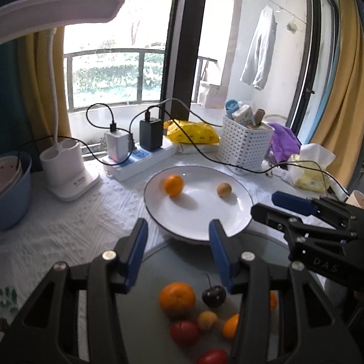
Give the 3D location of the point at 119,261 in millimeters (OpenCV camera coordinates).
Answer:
(-31, 39, 74)

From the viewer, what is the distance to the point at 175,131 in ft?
1.306

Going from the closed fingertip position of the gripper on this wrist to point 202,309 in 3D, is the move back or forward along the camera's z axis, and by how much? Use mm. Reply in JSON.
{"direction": "forward", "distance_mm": 25}

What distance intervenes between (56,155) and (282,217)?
0.354 m

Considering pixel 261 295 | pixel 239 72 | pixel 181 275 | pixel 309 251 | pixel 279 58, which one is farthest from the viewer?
pixel 239 72

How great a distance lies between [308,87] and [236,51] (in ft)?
4.799

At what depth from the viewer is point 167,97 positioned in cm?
43.6

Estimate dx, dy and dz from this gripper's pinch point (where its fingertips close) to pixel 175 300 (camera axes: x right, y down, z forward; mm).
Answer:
(-1, 81, 8)

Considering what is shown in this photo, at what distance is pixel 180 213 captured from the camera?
0.883ft

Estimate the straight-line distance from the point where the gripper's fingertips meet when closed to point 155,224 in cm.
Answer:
13.1

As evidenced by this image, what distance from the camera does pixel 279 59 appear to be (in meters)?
0.999

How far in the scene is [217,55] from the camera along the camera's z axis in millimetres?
1672

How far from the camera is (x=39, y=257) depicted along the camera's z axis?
0.159m

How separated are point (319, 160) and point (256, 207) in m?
0.365

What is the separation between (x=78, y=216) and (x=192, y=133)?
31.1cm

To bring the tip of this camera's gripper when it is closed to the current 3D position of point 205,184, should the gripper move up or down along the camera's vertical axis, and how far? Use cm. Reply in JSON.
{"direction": "up", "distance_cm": 3.0}

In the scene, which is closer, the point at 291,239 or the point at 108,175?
the point at 291,239

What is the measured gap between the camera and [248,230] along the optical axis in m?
0.258

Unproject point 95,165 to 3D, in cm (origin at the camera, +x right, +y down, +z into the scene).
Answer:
(-19.0, -3.7, 34.4)

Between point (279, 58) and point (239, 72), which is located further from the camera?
point (239, 72)

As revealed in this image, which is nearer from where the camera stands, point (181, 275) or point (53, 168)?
point (181, 275)

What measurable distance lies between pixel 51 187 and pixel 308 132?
1.452m

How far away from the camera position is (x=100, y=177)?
0.323 metres

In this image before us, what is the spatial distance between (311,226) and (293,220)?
0.70 inches

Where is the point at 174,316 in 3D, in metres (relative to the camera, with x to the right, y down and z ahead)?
(-0.007, 0.148, 0.145)

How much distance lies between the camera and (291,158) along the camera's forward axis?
397 millimetres

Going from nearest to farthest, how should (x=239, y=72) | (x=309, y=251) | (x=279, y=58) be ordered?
(x=309, y=251) → (x=279, y=58) → (x=239, y=72)
